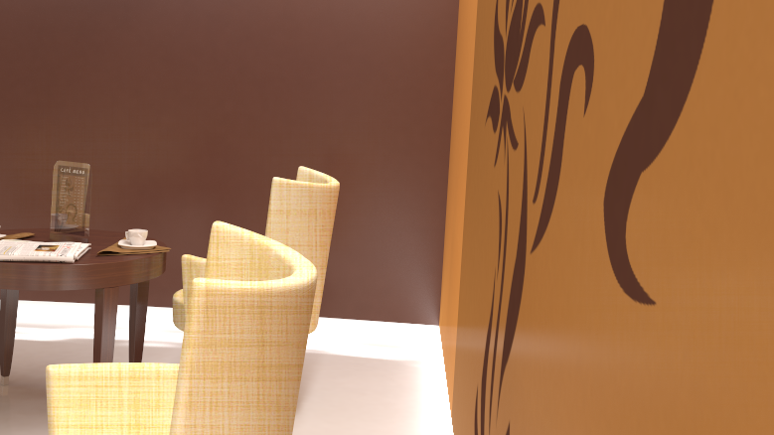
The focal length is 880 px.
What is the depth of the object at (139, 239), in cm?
358.5
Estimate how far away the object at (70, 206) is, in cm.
361.0
